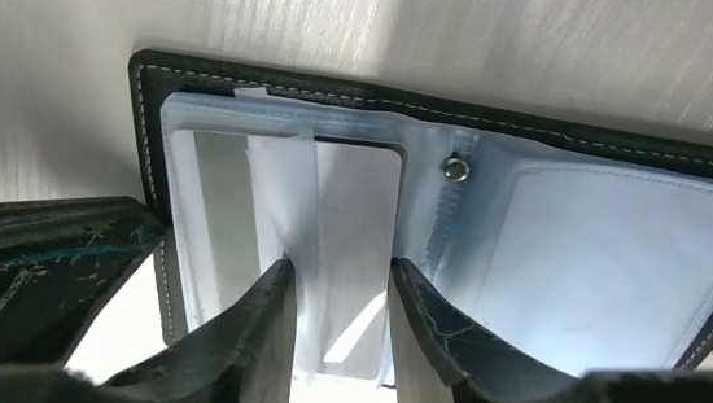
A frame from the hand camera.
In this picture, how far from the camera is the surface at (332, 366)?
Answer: 169 millimeters
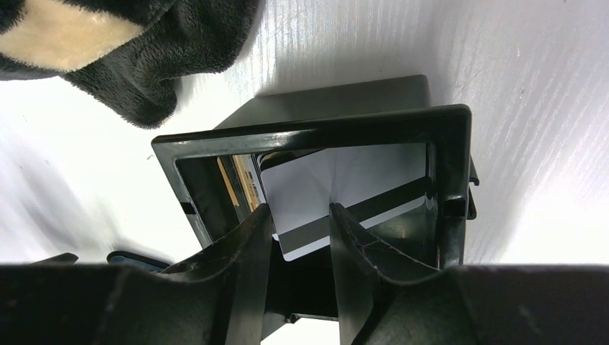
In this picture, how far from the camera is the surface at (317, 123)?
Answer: 108 millimeters
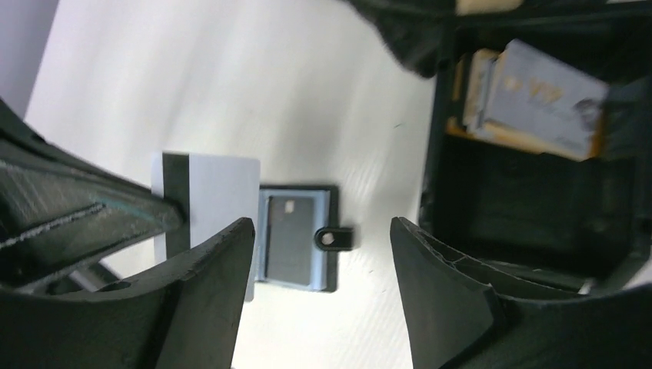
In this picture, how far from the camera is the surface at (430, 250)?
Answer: 101 millimeters
